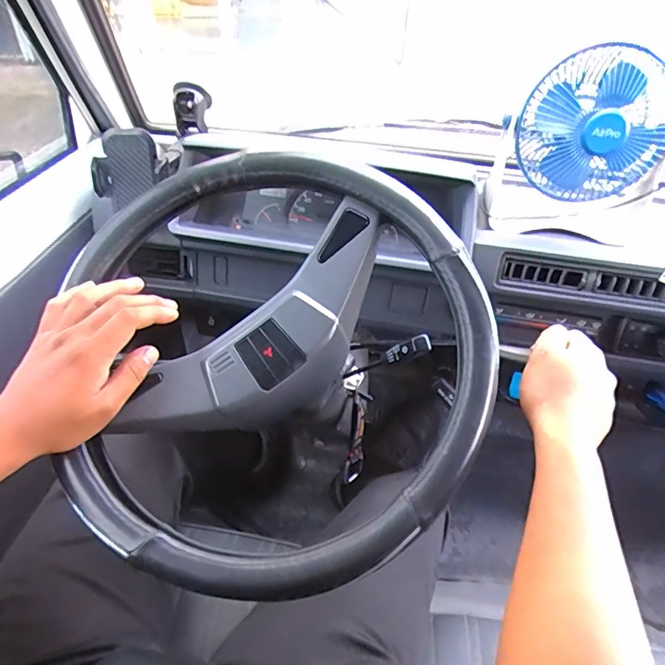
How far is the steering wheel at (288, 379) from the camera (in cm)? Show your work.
Edges: (277, 151), (277, 601)
Physical span ≈ 41.2 cm
Apparent span = 601 - 151 = 450 px
Focal length ≈ 480 px
Distance from the camera = focal length * physical span / apparent span = 480 * 41.2 / 450 = 43.9 cm
